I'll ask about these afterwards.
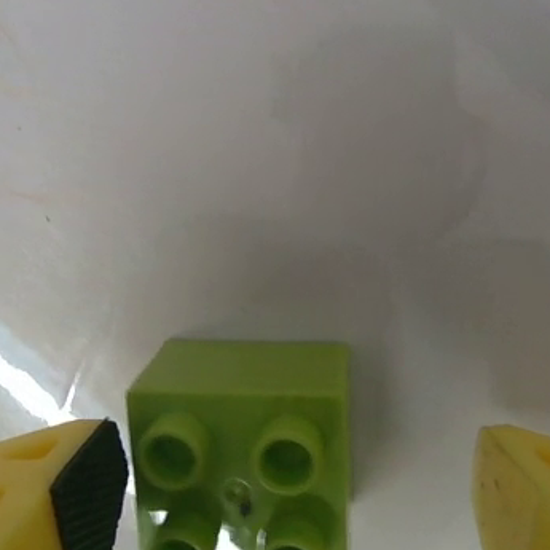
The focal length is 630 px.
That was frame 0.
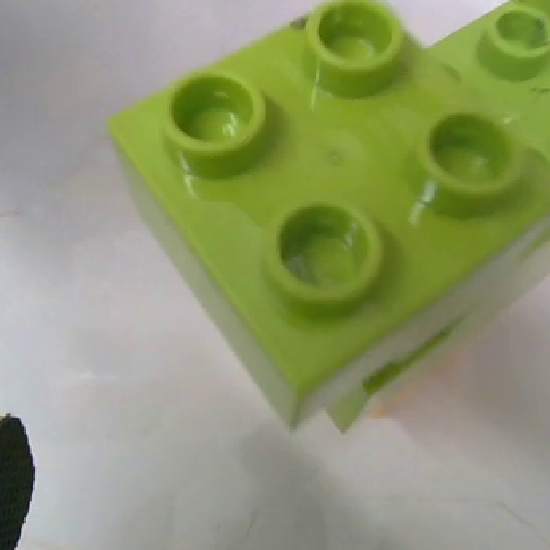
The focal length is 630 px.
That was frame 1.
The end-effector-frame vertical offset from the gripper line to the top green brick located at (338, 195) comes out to 4.9 centimetres up.
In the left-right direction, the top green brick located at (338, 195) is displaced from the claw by 0.4 centimetres right.
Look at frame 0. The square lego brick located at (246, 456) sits 0.8 centimetres from the gripper's fingertips.
